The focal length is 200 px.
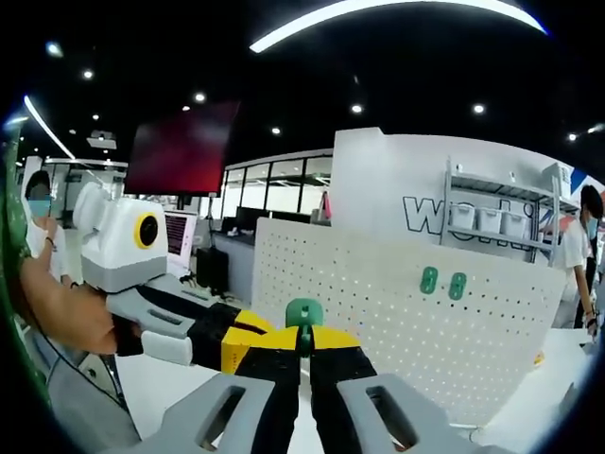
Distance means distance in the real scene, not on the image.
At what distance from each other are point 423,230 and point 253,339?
2.717 m

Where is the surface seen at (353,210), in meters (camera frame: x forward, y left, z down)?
(2.747, -0.665, -0.332)

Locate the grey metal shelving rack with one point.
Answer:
[496,223]

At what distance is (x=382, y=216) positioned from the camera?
8.639 feet

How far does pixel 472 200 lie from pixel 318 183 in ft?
9.212

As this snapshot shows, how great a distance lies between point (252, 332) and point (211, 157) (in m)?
0.614

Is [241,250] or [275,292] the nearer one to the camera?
[275,292]

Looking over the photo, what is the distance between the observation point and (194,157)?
1.888 feet

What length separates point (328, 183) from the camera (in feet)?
12.219

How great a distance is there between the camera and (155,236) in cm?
12.3

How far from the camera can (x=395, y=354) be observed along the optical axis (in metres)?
0.294

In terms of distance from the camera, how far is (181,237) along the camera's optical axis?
70.0 cm

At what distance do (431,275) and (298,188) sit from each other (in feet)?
13.299

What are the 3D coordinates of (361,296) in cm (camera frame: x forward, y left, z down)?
(34.4, -10.2, 11.4)

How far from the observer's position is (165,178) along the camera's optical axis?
0.597m

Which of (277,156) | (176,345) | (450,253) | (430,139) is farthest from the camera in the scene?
(277,156)

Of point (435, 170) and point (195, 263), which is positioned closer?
point (435, 170)

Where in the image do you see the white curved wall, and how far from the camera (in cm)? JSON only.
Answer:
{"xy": [416, 180], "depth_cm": 233.5}

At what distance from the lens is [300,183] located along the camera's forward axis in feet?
13.586
